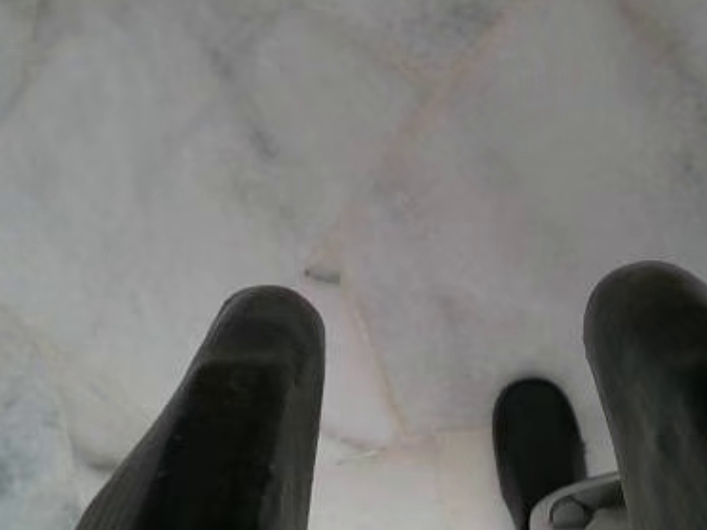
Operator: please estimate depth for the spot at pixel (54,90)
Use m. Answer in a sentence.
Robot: Looking through the camera, the spot at pixel (54,90) is about 0.721 m away.
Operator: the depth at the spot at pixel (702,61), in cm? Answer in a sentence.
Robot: The camera sees the spot at pixel (702,61) at a depth of 62.4 cm.
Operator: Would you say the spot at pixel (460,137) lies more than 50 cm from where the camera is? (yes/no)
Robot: yes
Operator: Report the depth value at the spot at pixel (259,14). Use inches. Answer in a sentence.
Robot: From where the picture was taken, the spot at pixel (259,14) is about 27.2 in away.
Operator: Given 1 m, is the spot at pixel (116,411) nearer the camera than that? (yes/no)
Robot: yes
